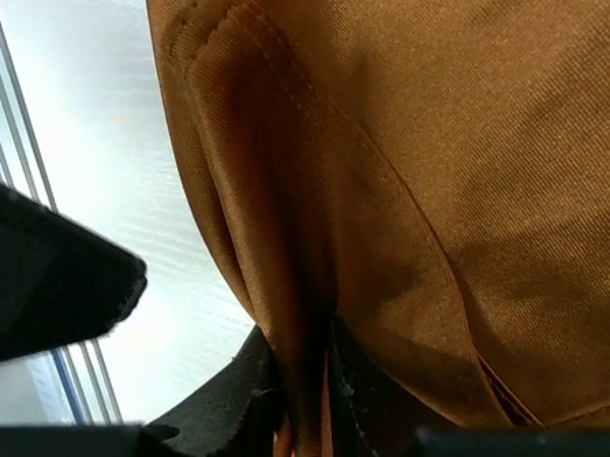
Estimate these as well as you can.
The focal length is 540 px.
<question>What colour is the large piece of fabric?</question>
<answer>The fabric is an orange-brown colour.</answer>
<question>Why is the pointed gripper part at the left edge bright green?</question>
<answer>It isn't green; it's black.</answer>
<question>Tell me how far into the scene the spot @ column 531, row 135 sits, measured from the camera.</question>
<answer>roughly 9.5 cm</answer>
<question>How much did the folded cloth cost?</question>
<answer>I can't tell the cloth's price from a photo.</answer>
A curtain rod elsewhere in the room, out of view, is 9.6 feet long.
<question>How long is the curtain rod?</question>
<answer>The curtain rod is 9.6 feet long.</answer>
